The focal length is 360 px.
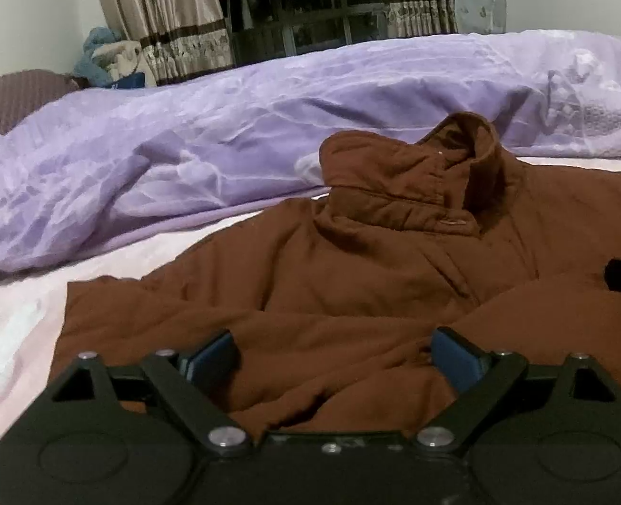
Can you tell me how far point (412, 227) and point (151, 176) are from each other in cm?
24.5

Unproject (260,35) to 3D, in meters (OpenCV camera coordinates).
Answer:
(-0.457, -1.826, 2.608)

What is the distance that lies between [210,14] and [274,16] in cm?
99.9

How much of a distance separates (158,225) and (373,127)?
0.205 m

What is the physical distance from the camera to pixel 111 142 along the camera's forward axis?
43.1 centimetres

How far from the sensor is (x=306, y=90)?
32.9 cm

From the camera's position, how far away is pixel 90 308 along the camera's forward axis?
0.173 meters

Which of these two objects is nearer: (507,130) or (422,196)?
(422,196)

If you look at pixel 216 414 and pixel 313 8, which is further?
pixel 313 8

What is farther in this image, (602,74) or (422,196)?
(602,74)

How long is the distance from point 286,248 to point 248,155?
0.466ft

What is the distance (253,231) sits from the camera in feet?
0.670

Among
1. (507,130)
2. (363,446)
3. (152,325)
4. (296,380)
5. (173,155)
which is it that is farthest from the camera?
(173,155)

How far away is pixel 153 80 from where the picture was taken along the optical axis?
5.851 ft

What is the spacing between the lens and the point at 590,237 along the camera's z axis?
15.0cm

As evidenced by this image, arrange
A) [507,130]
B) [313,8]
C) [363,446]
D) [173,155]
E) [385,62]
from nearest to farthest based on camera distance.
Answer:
[363,446] < [507,130] < [173,155] < [385,62] < [313,8]

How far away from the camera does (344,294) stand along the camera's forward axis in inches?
6.18

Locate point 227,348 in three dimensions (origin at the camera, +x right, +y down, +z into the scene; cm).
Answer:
(-3.1, 3.6, 12.7)

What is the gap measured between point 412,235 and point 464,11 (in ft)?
7.567

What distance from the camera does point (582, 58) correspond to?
36.4cm

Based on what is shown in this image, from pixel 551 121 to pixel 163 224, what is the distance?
1.184ft

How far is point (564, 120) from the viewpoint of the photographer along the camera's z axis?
0.252m

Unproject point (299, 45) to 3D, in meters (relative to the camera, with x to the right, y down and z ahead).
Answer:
(-0.126, -1.806, 2.753)
